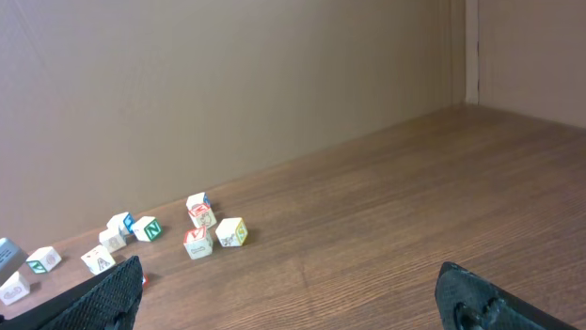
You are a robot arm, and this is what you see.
The camera sees pixel (197, 200) at a depth of 0.532 m.
The camera sees pixel (320, 113) at a depth of 0.629 m.
The camera sees pixel (542, 126) at a depth of 0.517 m.
The camera sees pixel (123, 109) at a depth of 0.541 m.
The camera sees pixel (333, 133) at a depth of 0.653 m.
The camera sees pixel (564, 208) at a depth of 0.345 m.
